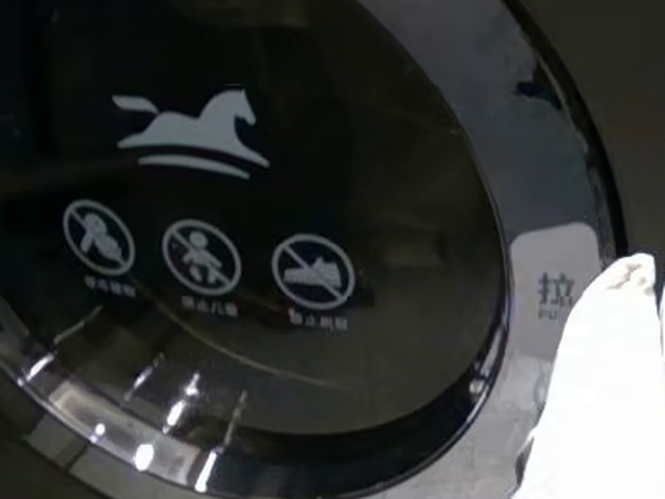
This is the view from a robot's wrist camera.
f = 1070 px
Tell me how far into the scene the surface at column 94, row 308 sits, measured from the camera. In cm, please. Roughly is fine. 79 cm or so.
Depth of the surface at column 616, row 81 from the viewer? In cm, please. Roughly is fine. Maybe 55 cm.
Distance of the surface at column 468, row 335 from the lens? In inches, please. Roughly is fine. 27 in or so.
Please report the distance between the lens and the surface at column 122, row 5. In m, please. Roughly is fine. About 0.65 m from the camera.
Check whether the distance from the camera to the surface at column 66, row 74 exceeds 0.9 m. no
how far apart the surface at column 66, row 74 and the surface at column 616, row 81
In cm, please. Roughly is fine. About 32 cm apart.
